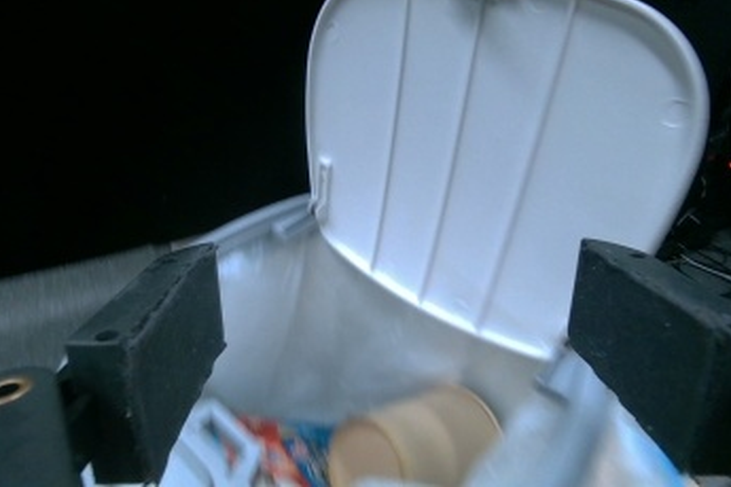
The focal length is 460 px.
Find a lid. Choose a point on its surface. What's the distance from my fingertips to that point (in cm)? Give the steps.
Where the fingertips would meet: pixel (393, 259), depth ≈ 11.2 cm
Lid: pixel (509, 92), depth ≈ 17.3 cm
Ahead = object depth − fingertip depth = 17.3 − 11.2 = 6.1 cm
Right of the fingertips ≈ 4.8 cm
Down from the fingertips ≈ -5.9 cm
Total distance = √(ahead² + right² + down²) = √(6.1² + 4.8² + (-5.9)²) = 9.7 cm
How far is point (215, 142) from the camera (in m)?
1.33
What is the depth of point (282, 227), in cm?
25.0
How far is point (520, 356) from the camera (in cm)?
21.2
